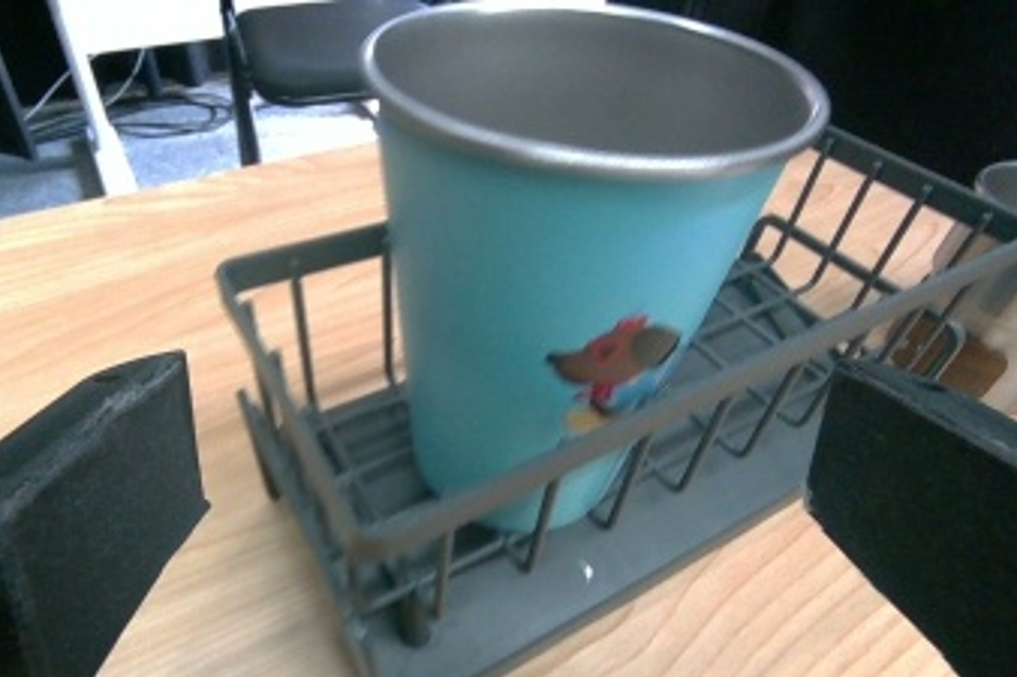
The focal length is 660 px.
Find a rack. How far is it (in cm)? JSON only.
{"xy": [834, 293], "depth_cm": 34.5}
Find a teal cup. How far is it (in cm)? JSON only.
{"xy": [594, 130], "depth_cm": 16.4}
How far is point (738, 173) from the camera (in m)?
0.097
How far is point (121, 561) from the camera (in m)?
0.072
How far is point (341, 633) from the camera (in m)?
0.203
